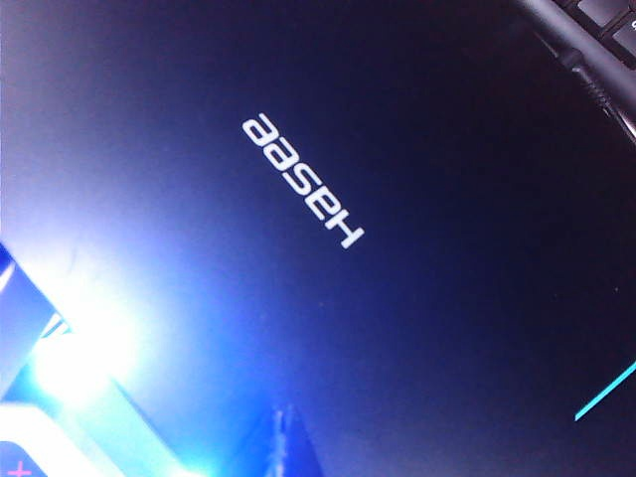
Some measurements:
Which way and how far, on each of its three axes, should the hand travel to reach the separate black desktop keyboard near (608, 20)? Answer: Right 14.9 centimetres, up 5.6 centimetres, forward 19.2 centimetres.
